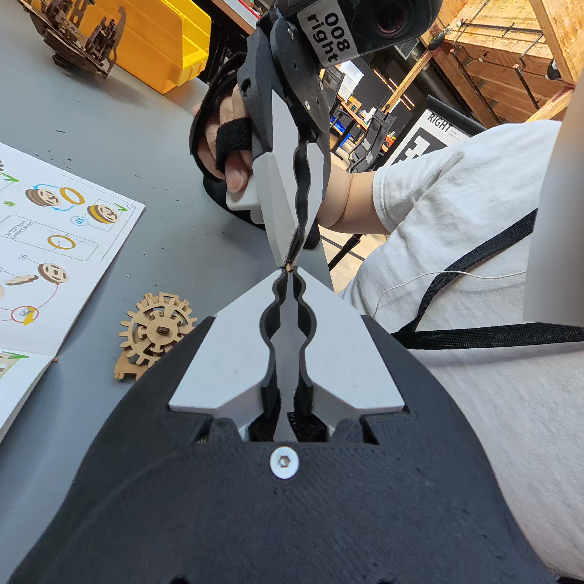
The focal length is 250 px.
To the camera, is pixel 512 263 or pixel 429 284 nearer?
pixel 512 263

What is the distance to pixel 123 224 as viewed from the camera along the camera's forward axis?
0.673 ft

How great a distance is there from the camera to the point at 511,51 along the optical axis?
410.8 centimetres

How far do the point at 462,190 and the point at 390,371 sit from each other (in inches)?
11.11

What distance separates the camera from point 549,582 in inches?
1.56

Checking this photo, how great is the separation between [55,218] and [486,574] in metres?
0.260

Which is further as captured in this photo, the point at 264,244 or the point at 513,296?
the point at 264,244

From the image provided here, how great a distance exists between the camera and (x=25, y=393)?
0.357 feet

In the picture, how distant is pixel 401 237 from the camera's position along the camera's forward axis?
0.310 meters

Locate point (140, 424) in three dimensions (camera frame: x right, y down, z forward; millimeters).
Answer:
(-38, 33, 61)

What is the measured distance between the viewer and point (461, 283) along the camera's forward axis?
0.228 metres

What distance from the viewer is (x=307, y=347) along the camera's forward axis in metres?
0.082

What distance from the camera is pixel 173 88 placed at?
429 mm

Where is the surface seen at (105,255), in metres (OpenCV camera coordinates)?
(-0.136, -0.026, 0.179)

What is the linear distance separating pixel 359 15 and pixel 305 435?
279 millimetres

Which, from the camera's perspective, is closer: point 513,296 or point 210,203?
point 513,296

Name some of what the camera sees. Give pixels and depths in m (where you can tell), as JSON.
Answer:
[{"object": "open instruction booklet", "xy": [47, 252], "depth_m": 0.157}, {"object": "wooden gear assembly", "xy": [154, 331], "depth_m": 0.146}, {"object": "dark assembled wooden model", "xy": [79, 41]}, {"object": "yellow bin", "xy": [151, 41], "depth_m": 0.338}, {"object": "grey table", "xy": [126, 142], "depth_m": 0.271}, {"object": "tiny wooden pin", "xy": [288, 268]}]

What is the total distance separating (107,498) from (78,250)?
0.179 metres
